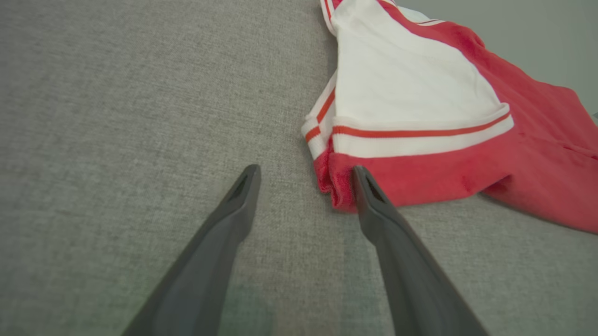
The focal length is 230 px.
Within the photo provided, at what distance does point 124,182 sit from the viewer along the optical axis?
0.277ft

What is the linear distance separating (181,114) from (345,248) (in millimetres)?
95

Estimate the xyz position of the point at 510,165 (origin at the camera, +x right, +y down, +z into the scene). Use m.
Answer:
(0.143, 0.003, 0.149)

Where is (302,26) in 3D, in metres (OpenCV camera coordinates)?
(0.003, -0.102, 0.172)

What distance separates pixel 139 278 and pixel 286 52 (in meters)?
0.14

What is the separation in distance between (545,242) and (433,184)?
0.307 ft

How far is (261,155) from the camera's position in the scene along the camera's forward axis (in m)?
0.11

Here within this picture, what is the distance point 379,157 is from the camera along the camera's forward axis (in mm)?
124

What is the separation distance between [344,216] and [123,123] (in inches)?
4.12

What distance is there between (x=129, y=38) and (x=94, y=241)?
0.10 m

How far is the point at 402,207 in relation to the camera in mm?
120

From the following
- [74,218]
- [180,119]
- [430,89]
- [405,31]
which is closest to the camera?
[74,218]

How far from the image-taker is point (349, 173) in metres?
0.11

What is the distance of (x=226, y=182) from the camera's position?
3.78 inches

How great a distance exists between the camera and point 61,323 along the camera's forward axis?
0.06 meters

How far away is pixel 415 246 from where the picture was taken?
0.222ft

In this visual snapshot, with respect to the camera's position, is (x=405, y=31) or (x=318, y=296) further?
(x=405, y=31)

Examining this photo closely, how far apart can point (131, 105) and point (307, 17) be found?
0.483 ft

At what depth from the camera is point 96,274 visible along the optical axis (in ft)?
0.23

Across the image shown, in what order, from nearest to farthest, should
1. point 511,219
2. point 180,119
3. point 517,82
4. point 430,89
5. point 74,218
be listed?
point 74,218
point 180,119
point 511,219
point 430,89
point 517,82

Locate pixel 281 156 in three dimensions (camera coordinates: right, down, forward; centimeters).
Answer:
(-0.8, -0.2, 11.0)

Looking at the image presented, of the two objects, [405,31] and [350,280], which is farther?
[405,31]
